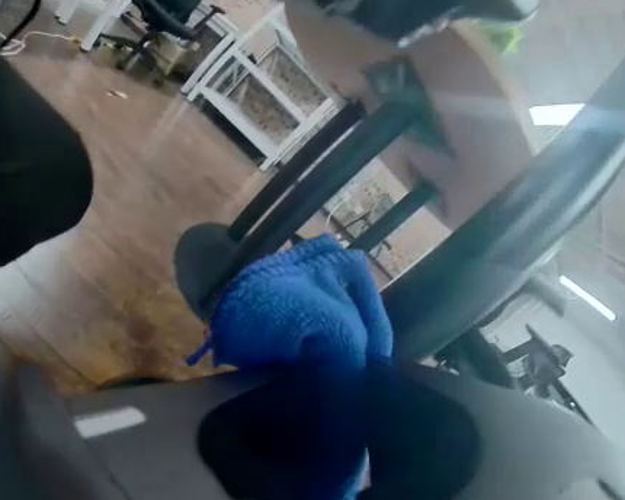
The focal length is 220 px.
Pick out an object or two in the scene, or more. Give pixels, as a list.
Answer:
- blue cloth (297,307)

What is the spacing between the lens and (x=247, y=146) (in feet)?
6.961

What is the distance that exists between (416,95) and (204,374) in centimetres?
73.9

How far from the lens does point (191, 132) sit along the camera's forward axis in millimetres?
1289

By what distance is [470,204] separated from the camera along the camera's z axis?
1.568 ft

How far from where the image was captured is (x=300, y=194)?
19.87 inches

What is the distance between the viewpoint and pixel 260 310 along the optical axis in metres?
0.090

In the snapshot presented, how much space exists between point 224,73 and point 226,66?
4.05 inches

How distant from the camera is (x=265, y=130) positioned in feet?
7.582

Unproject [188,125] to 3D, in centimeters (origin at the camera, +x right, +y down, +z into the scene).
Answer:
(-88.2, -84.3, 133.1)

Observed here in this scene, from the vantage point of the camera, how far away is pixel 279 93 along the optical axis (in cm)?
168.0

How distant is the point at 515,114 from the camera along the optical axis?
0.162 m

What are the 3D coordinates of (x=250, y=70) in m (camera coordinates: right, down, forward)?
(-0.577, -1.521, 1.565)

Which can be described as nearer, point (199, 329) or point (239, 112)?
point (199, 329)

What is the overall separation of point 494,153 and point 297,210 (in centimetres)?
41.1

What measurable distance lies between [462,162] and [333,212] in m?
2.475

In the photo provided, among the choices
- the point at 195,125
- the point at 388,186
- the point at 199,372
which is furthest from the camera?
the point at 388,186

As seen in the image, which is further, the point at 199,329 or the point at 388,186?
the point at 388,186
